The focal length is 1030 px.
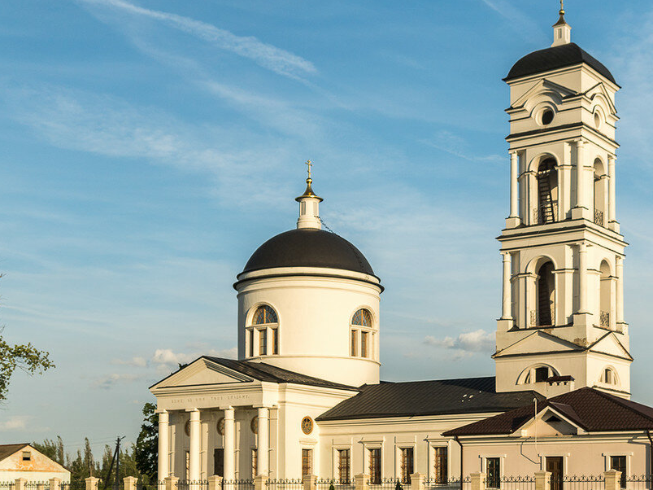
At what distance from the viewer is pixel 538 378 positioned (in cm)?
3859

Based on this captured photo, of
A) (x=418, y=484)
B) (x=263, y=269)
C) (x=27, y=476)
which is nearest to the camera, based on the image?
(x=418, y=484)

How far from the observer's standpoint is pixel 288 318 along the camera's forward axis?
148ft

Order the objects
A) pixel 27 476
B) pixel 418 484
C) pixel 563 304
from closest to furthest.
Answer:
pixel 418 484, pixel 563 304, pixel 27 476

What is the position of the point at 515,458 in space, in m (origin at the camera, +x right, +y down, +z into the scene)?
(6.19, 6.98, 33.24)

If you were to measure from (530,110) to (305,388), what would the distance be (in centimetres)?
1433

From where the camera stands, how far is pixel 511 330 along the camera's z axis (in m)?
39.6

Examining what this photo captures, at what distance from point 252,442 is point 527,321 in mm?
12140

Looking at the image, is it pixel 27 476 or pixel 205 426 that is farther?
pixel 27 476

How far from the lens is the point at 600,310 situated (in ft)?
131

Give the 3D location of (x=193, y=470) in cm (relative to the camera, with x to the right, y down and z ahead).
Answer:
(-525, 893, 4118)

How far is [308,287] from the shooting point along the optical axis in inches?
1771

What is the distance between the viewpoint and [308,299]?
148 feet

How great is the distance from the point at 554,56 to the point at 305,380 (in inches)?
646

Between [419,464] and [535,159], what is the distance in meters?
12.8

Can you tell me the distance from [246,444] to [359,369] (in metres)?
6.40

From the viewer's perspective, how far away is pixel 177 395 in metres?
42.4

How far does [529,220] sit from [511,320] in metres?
4.00

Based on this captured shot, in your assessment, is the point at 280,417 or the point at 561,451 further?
the point at 280,417

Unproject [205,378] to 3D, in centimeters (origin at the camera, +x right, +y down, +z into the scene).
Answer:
(-487, 536, 4185)

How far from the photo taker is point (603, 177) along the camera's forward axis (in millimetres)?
40751

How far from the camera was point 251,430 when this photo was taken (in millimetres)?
41962
